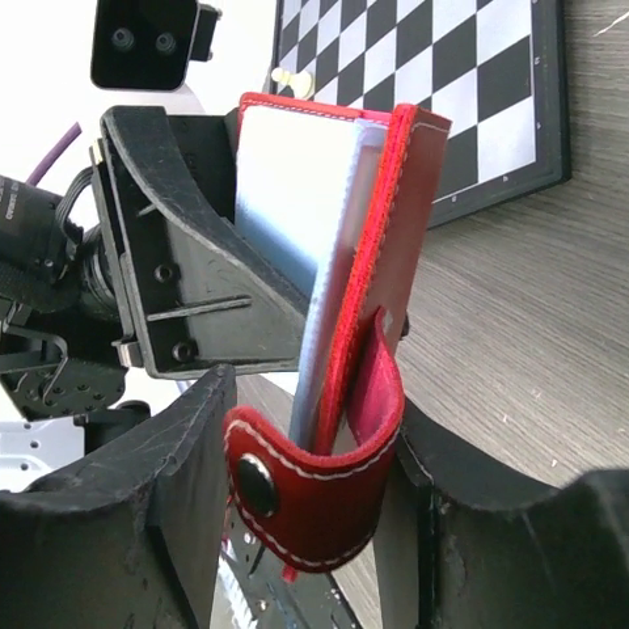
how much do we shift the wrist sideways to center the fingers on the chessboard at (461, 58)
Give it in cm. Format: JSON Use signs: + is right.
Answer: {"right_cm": 9.2}
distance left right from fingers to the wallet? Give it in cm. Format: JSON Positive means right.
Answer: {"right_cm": 0.3}
